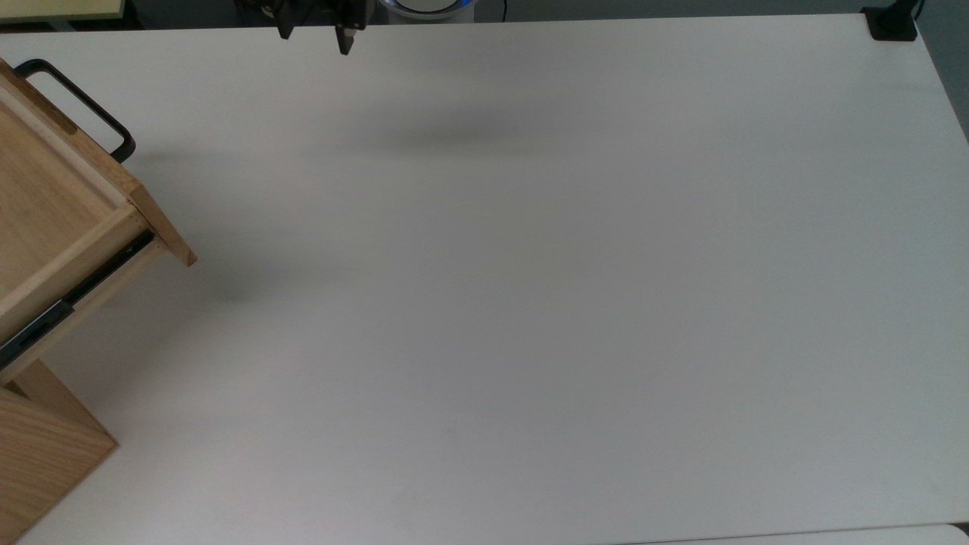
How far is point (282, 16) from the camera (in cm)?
66.3
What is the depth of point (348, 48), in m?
0.671
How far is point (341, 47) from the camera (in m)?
0.665
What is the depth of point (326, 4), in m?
0.609
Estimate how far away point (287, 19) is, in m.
0.674
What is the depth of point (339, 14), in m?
0.625
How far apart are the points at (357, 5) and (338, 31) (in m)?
0.049
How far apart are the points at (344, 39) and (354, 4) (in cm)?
6.2
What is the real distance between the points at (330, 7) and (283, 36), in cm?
8.9
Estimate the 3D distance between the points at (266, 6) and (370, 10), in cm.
10.0
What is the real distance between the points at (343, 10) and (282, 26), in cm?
7.4
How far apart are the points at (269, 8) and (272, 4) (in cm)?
0.7
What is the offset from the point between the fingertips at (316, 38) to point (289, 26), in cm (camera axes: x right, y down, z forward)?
-2.7, -1.3, 0.0
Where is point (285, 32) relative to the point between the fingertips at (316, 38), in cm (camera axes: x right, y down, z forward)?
-3.0, -0.6, -0.3
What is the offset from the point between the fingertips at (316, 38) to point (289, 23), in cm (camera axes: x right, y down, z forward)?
-2.6, -1.5, -0.1
